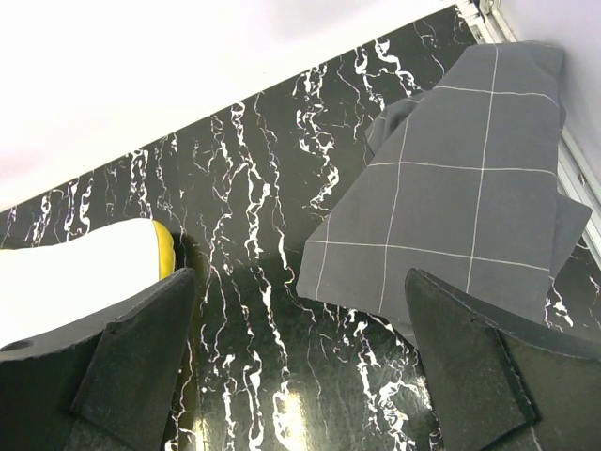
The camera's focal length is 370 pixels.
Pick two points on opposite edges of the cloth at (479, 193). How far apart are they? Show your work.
Physical size: about 26.7 cm
Edges: (370, 145), (578, 238)
Size in the image = sqrt((578 - 370)^2 + (238 - 145)^2) = 228 px
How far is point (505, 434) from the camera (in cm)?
8.2
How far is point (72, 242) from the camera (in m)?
0.593
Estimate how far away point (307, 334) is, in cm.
47.8
